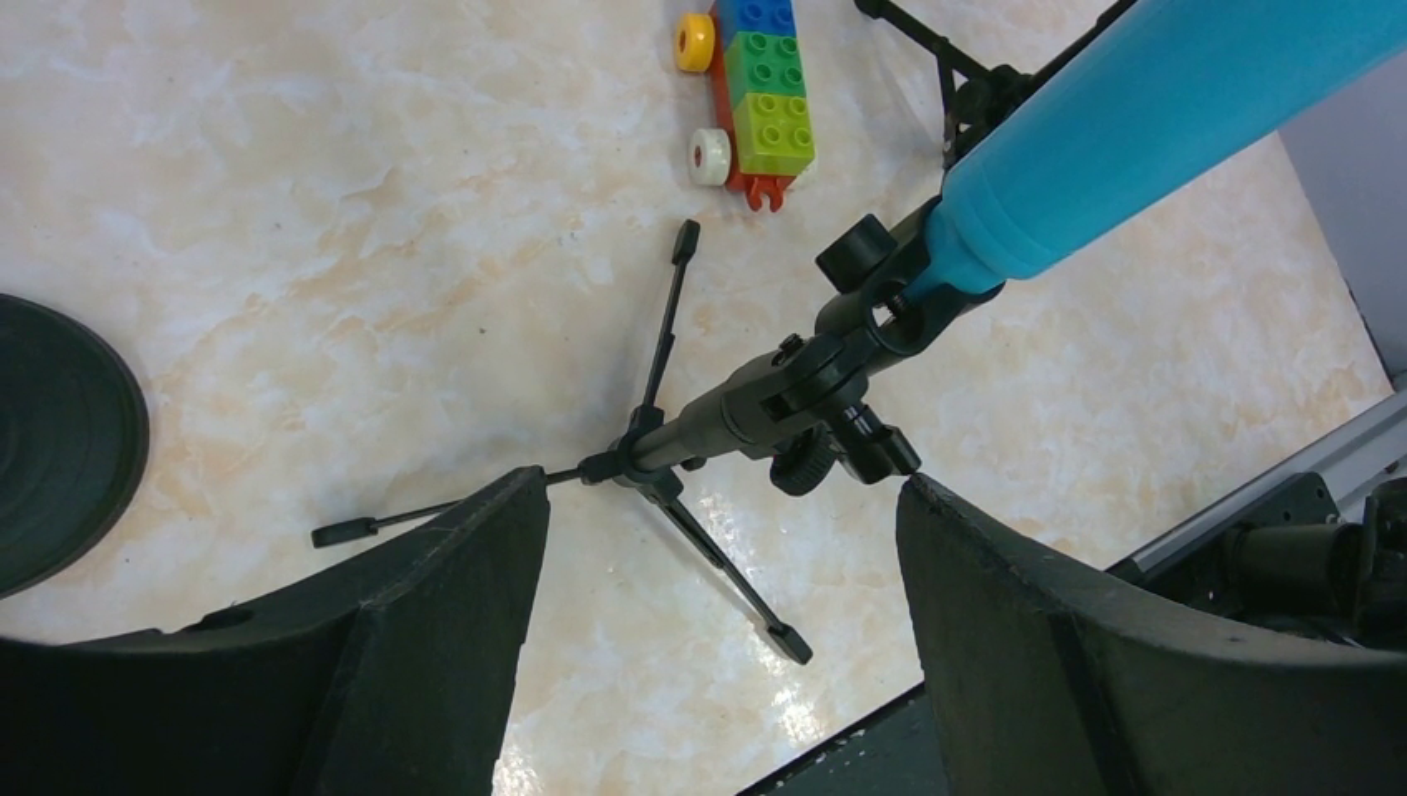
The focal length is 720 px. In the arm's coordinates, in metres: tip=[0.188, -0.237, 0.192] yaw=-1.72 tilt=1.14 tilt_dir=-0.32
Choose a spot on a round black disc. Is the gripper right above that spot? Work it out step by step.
Round black disc: at (75, 430)
Spot straight below the gripper: (571, 535)
Offset right in the picture ≈ -0.178 m
Offset up in the picture ≈ 0.031 m
Picture right, in the arm's axes = (cos(yaw), sin(yaw)) = (cos(-1.72), sin(-1.72)) = (-0.149, -0.989)
Picture up, in the arm's axes = (-sin(yaw), cos(yaw)) = (0.989, -0.149)
Move = offset right × picture right + offset up × picture up = -0.178 × (-0.149, -0.989) + 0.031 × (0.989, -0.149) = (0.057, 0.171) m
New position = tip + move = (0.188, -0.237) + (0.057, 0.171) = (0.245, -0.066) m
Length of the move = √(0.057² + 0.171²) = 0.180 m
Lined up (within 0.02 m)? 0.180 ≥ 0.02, so no
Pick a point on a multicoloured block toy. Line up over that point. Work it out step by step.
Multicoloured block toy: at (735, 42)
Spot straight below the gripper: (571, 535)
Offset right in the picture ≈ 0.057 m
Offset up in the picture ≈ 0.229 m
Picture right, in the arm's axes = (cos(yaw), sin(yaw)) = (cos(-1.72), sin(-1.72)) = (-0.149, -0.989)
Picture up, in the arm's axes = (-sin(yaw), cos(yaw)) = (0.989, -0.149)
Move = offset right × picture right + offset up × picture up = 0.057 × (-0.149, -0.989) + 0.229 × (0.989, -0.149) = (0.218, -0.090) m
New position = tip + move = (0.188, -0.237) + (0.218, -0.090) = (0.406, -0.327) m
Length of the move = √(0.218² + (-0.090)²) = 0.236 m
Lined up before the move (within 0.02 m)? 0.236 ≥ 0.02, so no
